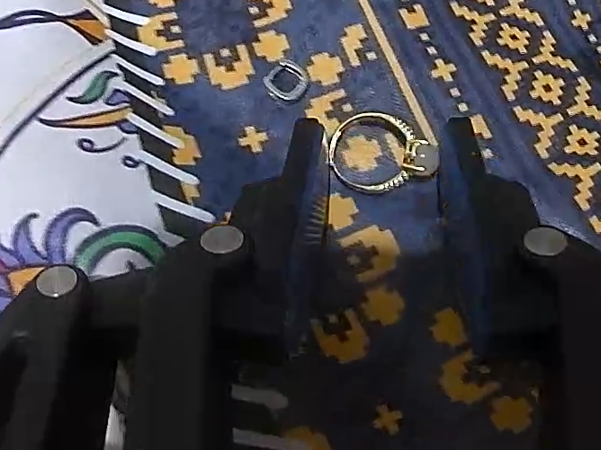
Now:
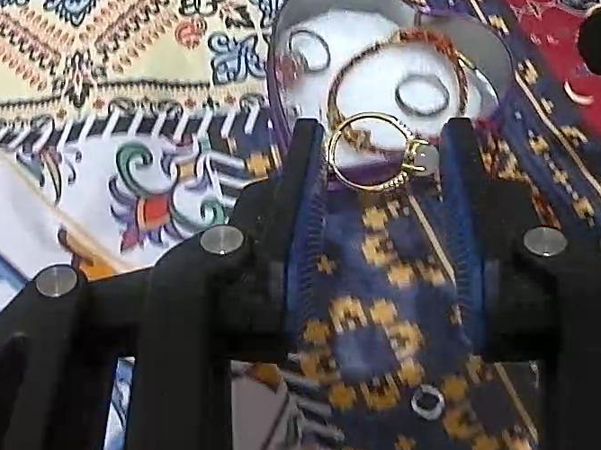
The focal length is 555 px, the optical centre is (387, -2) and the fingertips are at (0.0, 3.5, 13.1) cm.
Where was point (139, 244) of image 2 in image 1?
out of view
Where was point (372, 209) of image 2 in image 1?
out of view
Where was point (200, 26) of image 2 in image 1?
out of view
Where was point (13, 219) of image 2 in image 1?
out of view
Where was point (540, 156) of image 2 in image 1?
out of view
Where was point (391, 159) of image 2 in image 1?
out of view
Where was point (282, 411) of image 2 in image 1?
[92, 65]
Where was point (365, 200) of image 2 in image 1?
out of view
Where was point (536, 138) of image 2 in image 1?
out of view
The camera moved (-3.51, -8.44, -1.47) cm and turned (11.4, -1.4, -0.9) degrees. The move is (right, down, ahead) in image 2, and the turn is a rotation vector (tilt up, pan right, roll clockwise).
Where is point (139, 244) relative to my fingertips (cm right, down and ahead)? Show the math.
Match in image 1: out of view, so can't triangulate
Estimated depth ≈ 16.4 cm
Right of the camera ≈ -8.6 cm
Down from the camera ≈ 8.5 cm
Offset = (right, down, depth) − fingertips = (-8.6, 8.5, 16.4) − (0.0, 3.5, 13.1) = (-8.6, 5.0, 3.3) cm
Between the fingers? no
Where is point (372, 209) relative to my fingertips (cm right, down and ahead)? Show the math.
Match in image 1: out of view, so can't triangulate
Estimated depth ≈ 19.9 cm
Right of the camera ≈ -0.6 cm
Down from the camera ≈ 8.0 cm
Offset = (right, down, depth) − fingertips = (-0.6, 8.0, 19.9) − (0.0, 3.5, 13.1) = (-0.6, 4.5, 6.8) cm
Between the fingers? no
